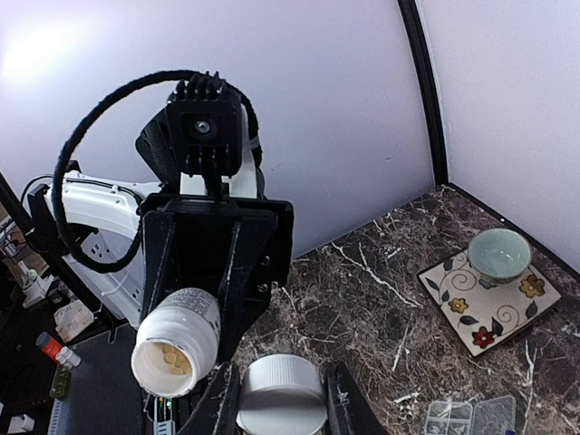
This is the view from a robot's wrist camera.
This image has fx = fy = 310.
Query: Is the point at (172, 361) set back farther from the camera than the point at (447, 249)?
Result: no
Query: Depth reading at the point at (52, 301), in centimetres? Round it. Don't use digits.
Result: one hundred centimetres
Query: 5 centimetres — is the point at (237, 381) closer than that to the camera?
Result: no
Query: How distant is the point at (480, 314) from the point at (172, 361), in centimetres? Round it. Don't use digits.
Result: fifty-one centimetres
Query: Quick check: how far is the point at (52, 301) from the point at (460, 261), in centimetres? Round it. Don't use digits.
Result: one hundred thirty-nine centimetres
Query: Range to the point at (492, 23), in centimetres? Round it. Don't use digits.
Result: thirty-eight centimetres
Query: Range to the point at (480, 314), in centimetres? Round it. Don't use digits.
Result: forty-three centimetres
